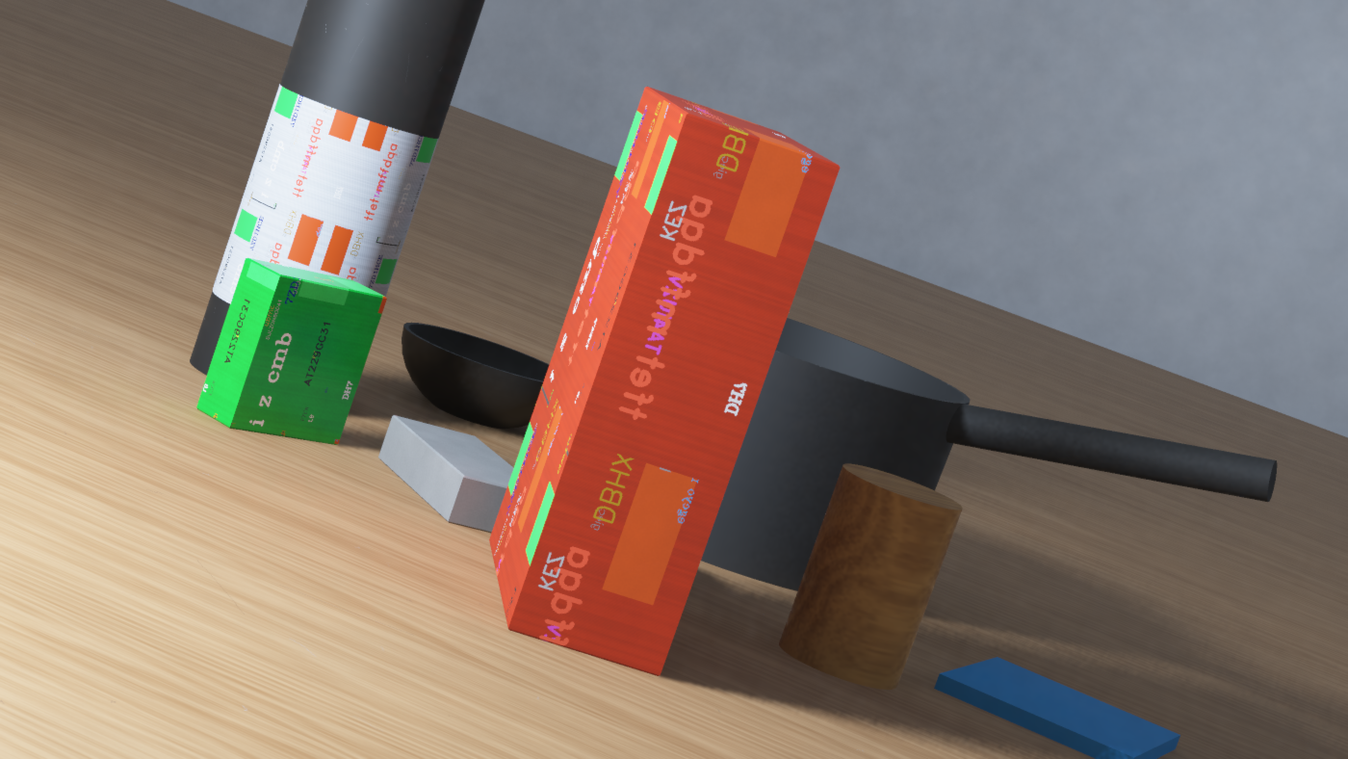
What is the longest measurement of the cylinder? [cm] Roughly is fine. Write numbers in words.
Ten centimetres.

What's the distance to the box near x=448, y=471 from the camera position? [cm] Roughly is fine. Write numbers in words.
One hundred thirty-four centimetres.

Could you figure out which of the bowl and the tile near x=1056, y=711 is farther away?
The bowl.

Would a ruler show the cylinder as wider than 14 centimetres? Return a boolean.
False

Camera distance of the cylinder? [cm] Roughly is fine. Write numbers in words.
One hundred twenty-eight centimetres.

